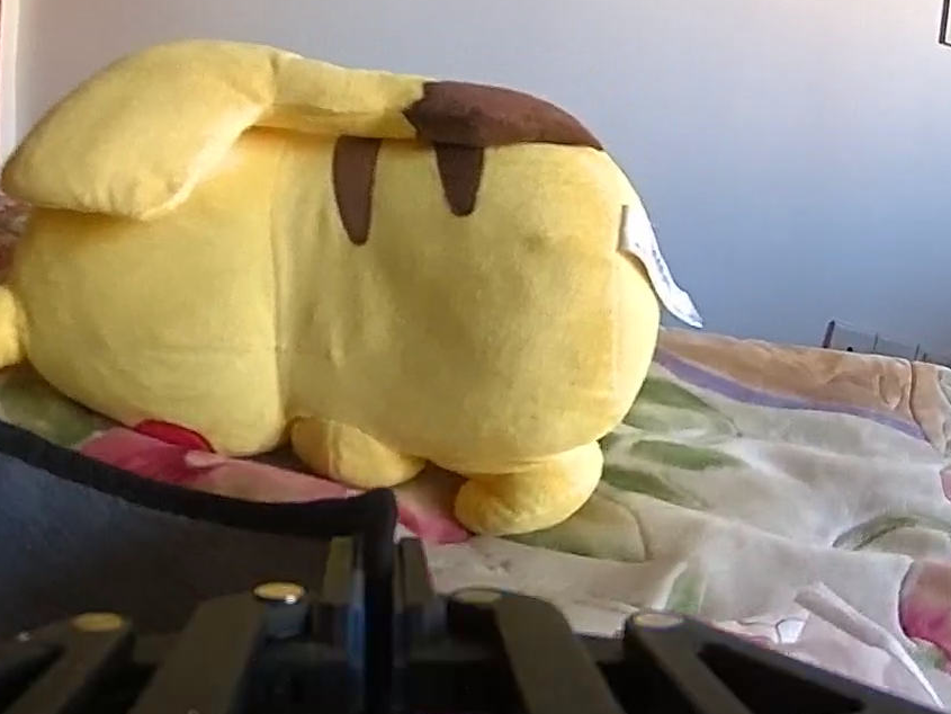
The yellow plush toy has a width of 218 millimeters.
Looking through the camera, the yellow plush toy is about 421 millimeters away.
